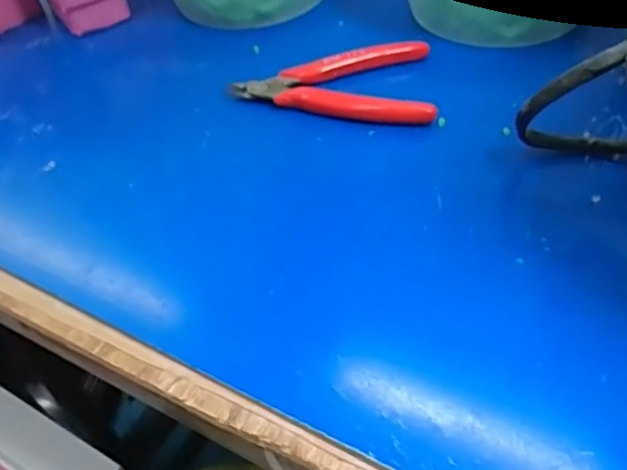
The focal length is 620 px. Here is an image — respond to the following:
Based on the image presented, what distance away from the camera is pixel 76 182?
0.341 metres

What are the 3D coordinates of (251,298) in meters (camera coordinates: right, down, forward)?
(-0.027, 0.028, 0.273)

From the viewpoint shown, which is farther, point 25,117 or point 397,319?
point 25,117

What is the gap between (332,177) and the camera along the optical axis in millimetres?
323

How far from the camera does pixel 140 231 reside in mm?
308

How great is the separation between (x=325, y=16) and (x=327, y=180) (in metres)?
0.175

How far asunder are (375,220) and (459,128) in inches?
3.22

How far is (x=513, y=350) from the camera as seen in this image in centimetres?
24.6

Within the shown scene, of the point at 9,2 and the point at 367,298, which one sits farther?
the point at 9,2

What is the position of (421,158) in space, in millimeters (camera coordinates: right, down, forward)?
(57, -40, 327)

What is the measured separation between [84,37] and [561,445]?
40.8 cm

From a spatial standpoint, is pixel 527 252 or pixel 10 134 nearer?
pixel 527 252

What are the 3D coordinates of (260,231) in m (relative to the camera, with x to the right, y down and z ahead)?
(-0.026, -0.002, 0.301)

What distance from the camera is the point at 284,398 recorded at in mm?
235

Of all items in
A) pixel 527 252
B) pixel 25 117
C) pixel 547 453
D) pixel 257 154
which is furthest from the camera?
pixel 25 117

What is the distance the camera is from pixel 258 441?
0.233 metres

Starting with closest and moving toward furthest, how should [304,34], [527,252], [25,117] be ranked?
[527,252], [25,117], [304,34]

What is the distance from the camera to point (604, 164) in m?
0.312

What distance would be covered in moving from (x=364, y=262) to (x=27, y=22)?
0.352 m

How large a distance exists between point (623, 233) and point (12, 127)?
0.347 meters

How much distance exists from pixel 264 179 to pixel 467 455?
0.568 ft

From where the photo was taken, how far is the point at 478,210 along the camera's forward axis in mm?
296

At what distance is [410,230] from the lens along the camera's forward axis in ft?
0.962
